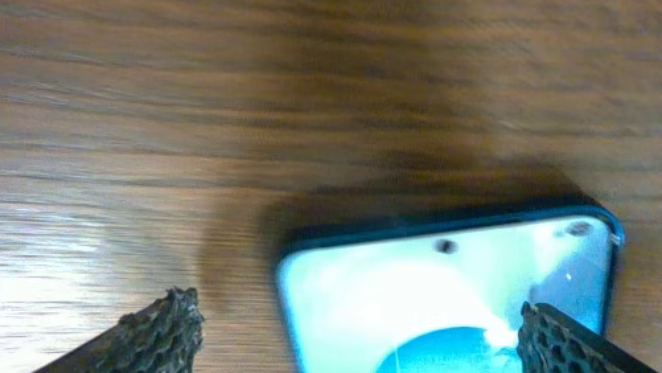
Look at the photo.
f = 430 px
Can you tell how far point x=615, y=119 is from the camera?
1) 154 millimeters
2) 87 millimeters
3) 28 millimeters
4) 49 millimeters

2

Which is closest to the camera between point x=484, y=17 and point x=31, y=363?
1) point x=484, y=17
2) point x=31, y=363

1

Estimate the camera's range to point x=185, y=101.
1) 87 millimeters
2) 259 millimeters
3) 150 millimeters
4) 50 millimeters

1

